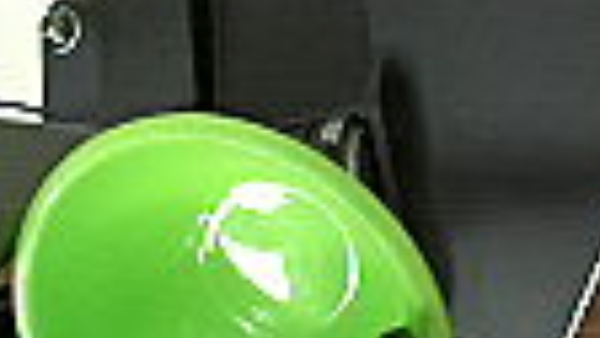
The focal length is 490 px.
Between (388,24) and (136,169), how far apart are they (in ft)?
1.033

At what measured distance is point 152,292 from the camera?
0.173 metres

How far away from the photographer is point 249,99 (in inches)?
19.93

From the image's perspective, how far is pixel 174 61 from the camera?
51.9 centimetres

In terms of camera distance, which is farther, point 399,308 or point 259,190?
point 259,190

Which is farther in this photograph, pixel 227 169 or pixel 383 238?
pixel 227 169

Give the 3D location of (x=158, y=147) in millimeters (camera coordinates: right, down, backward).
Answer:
(-36, -6, -128)

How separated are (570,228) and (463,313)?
0.332ft

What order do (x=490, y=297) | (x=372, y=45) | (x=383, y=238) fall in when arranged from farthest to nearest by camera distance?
(x=372, y=45) > (x=490, y=297) > (x=383, y=238)

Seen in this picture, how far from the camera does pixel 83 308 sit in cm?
16.2

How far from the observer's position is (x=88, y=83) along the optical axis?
0.576 m

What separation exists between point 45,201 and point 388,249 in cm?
9.2

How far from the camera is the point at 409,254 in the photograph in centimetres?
11.8

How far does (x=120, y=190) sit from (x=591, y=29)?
0.346 meters

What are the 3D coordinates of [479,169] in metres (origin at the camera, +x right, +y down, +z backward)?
(0.139, 0.000, -0.363)

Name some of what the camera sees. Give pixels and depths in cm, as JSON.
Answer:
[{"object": "glossy light green round bowl", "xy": [233, 265], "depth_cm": 17.7}]

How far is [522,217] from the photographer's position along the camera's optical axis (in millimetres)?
348

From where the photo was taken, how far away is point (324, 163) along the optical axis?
11.3 centimetres
